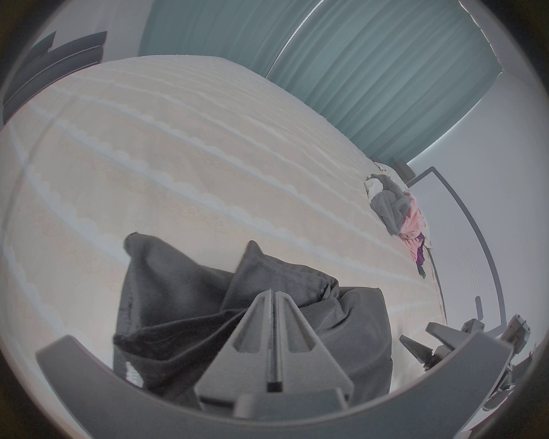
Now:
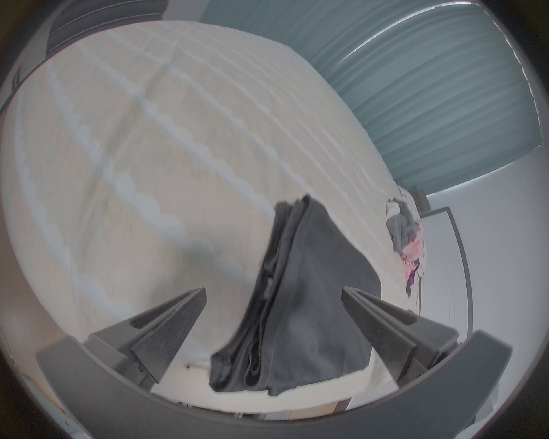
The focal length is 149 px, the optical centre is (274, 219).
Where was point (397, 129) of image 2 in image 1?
[355, 107]
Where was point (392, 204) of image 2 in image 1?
[371, 181]
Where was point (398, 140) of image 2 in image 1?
[360, 117]
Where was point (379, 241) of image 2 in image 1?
[366, 232]
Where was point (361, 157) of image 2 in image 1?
[317, 140]
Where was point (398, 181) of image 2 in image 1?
[374, 158]
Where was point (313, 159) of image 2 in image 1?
[222, 153]
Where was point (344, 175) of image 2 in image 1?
[287, 162]
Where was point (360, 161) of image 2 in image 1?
[316, 144]
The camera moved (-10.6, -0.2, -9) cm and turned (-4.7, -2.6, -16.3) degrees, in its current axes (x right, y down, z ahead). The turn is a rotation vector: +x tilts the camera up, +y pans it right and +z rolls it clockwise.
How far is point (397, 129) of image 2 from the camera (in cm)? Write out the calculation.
In image 1: (355, 107)
Lens distortion: too large to triangulate
Depth by eye ≈ 102.8 cm
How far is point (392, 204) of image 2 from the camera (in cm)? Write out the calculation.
In image 1: (371, 181)
Lens distortion: too large to triangulate
Depth by eye ≈ 52.3 cm
